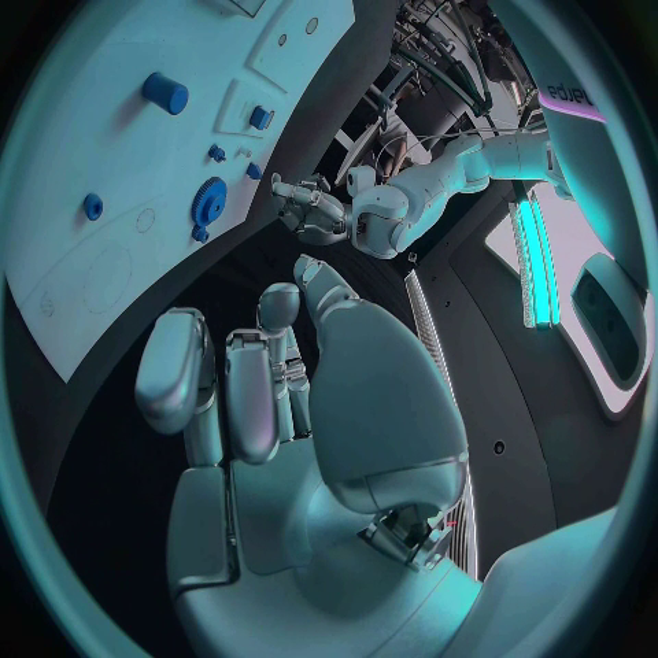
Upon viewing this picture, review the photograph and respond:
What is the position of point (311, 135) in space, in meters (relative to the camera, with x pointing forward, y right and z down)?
(0.367, -0.028, -0.392)

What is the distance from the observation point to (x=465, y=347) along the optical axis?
4.681 ft

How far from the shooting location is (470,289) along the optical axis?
63.33 inches

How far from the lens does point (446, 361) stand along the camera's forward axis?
154.9 centimetres

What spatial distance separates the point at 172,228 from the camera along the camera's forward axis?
0.167 metres

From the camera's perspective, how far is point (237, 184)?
0.822 ft

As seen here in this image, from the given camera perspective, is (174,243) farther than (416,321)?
No

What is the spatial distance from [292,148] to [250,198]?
5.53 inches

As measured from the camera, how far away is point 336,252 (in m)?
1.720

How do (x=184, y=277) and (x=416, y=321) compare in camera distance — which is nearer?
(x=184, y=277)

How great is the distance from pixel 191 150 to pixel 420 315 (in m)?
2.418

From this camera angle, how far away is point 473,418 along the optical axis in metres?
1.097

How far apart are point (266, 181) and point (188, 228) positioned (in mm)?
221

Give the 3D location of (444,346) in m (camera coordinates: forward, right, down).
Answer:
(1.639, 1.239, 0.137)

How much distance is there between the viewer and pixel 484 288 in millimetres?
1457

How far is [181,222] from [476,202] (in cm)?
341.9

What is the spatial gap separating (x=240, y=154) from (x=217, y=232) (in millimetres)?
124

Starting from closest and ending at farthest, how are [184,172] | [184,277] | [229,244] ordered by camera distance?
[184,172] < [184,277] < [229,244]

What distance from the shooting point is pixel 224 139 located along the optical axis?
156mm

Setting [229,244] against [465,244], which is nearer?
[229,244]

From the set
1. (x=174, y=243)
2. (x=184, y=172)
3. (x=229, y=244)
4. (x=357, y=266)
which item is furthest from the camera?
(x=357, y=266)

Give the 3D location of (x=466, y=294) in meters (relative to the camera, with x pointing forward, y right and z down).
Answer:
(1.638, 1.562, -0.307)

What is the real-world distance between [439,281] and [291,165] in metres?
2.317
